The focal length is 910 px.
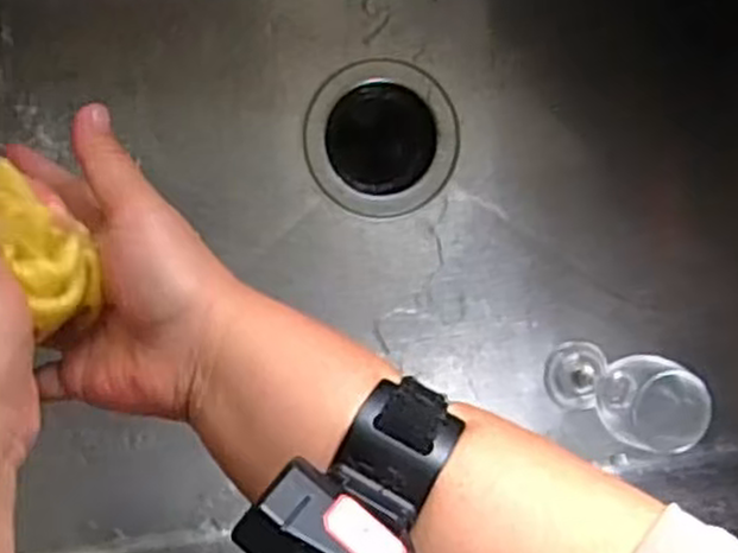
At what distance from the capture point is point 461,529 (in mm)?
314

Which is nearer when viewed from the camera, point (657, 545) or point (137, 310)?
point (657, 545)

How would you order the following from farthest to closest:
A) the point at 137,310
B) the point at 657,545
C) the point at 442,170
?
1. the point at 442,170
2. the point at 137,310
3. the point at 657,545

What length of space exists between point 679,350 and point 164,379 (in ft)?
1.502

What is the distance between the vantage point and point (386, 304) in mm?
645

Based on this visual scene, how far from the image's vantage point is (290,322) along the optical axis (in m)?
0.350

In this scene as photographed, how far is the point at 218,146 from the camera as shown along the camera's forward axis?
623mm

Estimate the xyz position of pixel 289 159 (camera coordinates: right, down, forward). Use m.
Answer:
(-0.057, -0.082, 0.629)

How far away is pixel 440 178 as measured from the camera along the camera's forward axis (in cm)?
64.8

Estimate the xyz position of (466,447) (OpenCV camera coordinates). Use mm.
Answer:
(34, 61, 324)

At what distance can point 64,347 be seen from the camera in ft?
1.306

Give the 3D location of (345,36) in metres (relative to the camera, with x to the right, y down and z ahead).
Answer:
(-0.017, -0.165, 0.618)

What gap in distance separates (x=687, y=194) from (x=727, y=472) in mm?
229

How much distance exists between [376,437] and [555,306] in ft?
1.255

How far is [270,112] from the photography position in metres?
0.623

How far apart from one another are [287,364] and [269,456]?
3.4 cm

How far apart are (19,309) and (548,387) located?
0.447m

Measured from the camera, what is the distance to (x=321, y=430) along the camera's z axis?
32.7 centimetres

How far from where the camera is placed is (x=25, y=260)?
1.149 feet

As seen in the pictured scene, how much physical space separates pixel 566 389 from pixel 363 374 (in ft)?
1.258

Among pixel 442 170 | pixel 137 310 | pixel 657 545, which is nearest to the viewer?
pixel 657 545

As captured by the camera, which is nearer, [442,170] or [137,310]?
[137,310]
